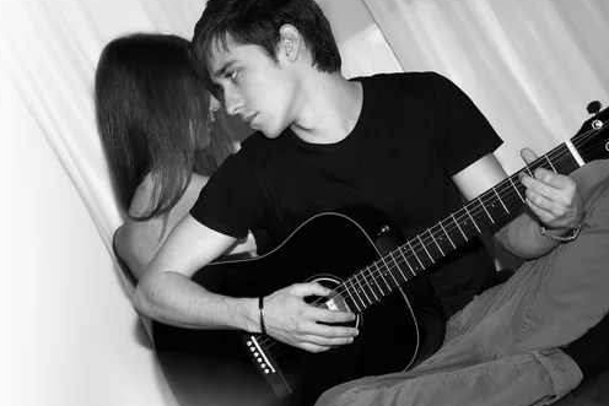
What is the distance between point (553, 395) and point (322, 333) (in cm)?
52

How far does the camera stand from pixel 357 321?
5.53 feet

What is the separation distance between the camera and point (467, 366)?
1680 mm

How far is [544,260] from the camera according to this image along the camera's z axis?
1712mm

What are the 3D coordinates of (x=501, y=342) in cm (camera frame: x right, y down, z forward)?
(47, 33, 174)

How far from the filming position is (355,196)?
178cm

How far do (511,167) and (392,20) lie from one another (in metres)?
0.69

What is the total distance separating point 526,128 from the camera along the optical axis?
2.66 metres

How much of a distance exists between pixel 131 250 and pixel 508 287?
1.21 meters

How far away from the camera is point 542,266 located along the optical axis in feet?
5.62

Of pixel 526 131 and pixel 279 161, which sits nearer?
pixel 279 161

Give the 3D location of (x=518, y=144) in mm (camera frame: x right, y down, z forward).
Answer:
(776, -213, 2664)

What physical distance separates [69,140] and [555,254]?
1721mm

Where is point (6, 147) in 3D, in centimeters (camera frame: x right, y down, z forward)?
(-105, -19, 256)

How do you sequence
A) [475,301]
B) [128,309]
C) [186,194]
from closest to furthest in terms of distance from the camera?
1. [475,301]
2. [186,194]
3. [128,309]

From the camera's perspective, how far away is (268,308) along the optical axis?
1.67 metres

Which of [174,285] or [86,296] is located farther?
[86,296]

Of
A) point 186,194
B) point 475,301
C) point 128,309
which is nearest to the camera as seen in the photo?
point 475,301

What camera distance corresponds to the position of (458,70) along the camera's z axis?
8.76 ft

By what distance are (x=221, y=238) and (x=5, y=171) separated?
113cm

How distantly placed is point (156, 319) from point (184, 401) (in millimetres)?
313

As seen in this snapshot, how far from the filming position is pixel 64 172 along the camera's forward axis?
2.67 metres

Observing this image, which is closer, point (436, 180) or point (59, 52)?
point (436, 180)
